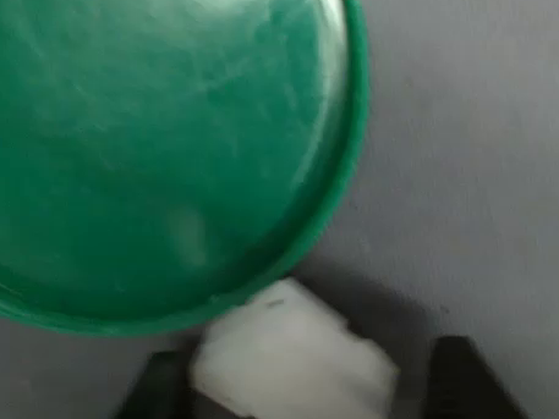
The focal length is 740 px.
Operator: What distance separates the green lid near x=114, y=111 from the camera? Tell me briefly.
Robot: Looks like 0.124 m.
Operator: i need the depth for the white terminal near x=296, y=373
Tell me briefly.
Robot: About 0.120 m from the camera.
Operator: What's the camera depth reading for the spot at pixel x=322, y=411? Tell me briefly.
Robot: 0.121 m.
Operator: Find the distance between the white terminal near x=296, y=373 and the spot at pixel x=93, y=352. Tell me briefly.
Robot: I'd say 0.042 m.
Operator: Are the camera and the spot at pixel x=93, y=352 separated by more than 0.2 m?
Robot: No
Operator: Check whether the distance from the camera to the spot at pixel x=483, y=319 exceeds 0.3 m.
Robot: No
